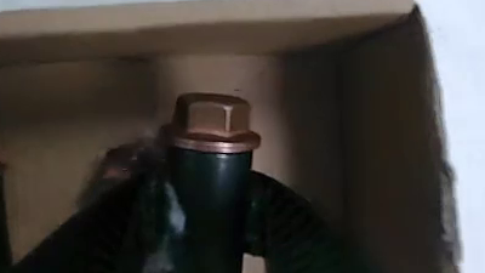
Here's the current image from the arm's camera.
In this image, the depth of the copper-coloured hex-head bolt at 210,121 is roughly 12.0 centimetres.
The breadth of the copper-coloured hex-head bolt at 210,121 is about 1.8 centimetres.
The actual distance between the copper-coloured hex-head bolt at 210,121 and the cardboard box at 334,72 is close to 5.3 centimetres.
